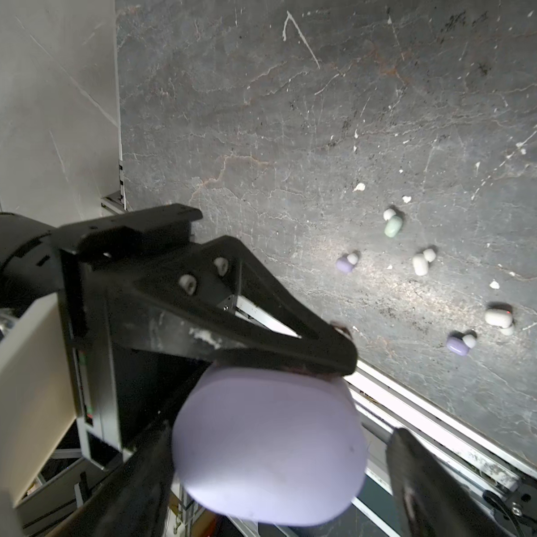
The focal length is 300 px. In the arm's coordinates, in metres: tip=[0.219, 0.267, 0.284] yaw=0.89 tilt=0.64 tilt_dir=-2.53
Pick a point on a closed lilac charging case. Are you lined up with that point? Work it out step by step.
Closed lilac charging case: at (267, 441)
Where the gripper would land if it went straight down: (280, 441)
Offset right in the image ≈ 0.001 m
Offset up in the image ≈ 0.007 m
Image right, in the arm's axes = (cos(yaw), sin(yaw)) = (cos(0.89), sin(0.89)) = (0.629, 0.777)
Image up, in the arm's axes = (-sin(yaw), cos(yaw)) = (-0.777, 0.629)
Move = offset right × image right + offset up × image up = 0.001 × (0.629, 0.777) + 0.007 × (-0.777, 0.629) = (-0.005, 0.005) m
New position = tip + move = (0.219, 0.267) + (-0.005, 0.005) = (0.214, 0.272) m
Length of the move = √((-0.005)² + 0.005²) = 0.007 m
Lined up (within 0.02 m)? 0.007 < 0.02, so yes
